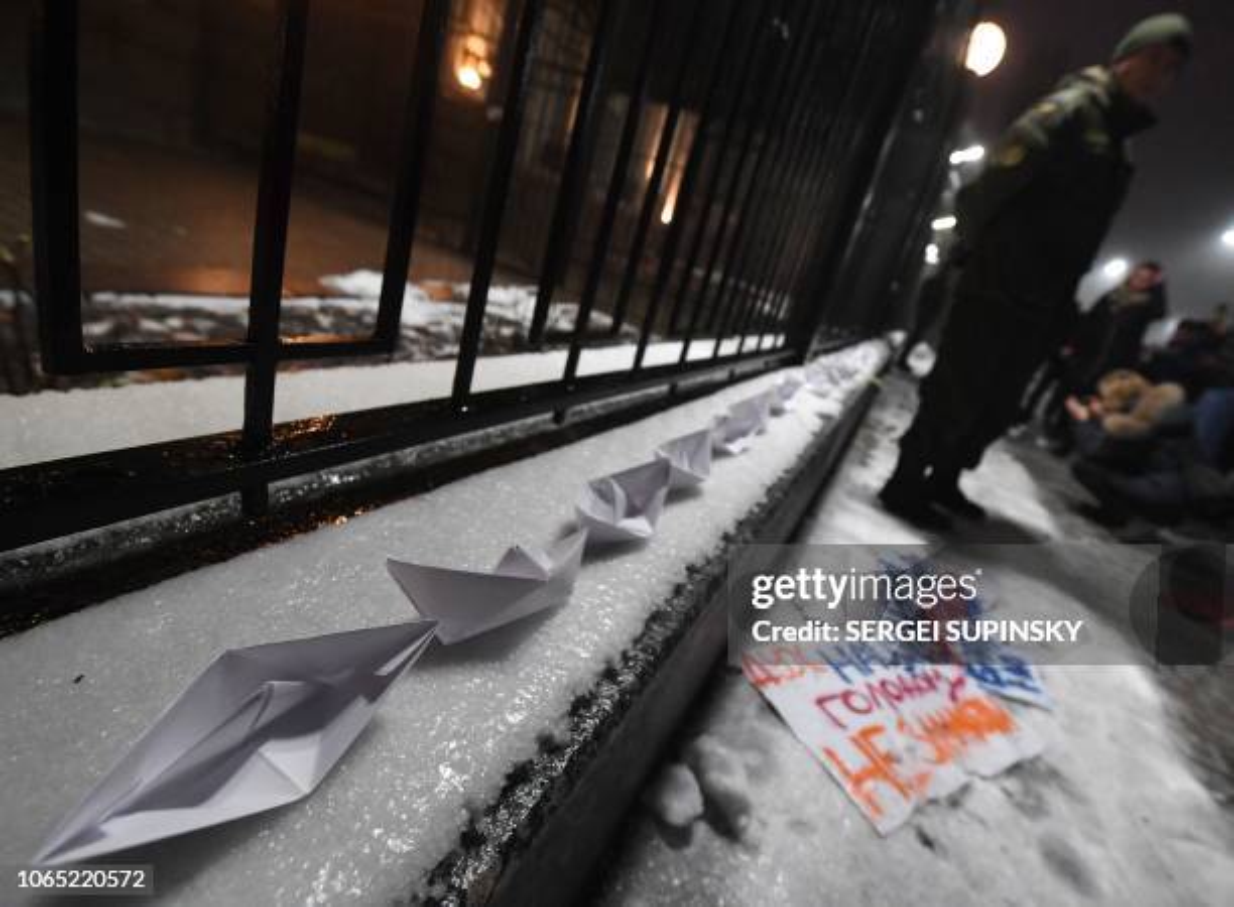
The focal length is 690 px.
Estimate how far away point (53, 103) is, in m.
0.752
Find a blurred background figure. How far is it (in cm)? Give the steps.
Location: (1029, 261)
Edges: (908, 519), (1146, 19)
Size in the image = √((1146 - 908)² + (519 - 19)²) = 554 px
True size ≈ 172.8 cm
Distance = focal length × true size / size in the image = 690 × 172.8 / 554 = 215.2 cm
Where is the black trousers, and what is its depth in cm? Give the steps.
Location: (974, 383)
Edges: (916, 476), (1019, 307)
Size in the image = √((1019 - 916)² + (476 - 307)²) = 198 px
True size ≈ 66.8 cm
Distance = focal length × true size / size in the image = 690 × 66.8 / 198 = 232.8 cm
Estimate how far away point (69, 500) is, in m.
0.827
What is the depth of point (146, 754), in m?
0.732
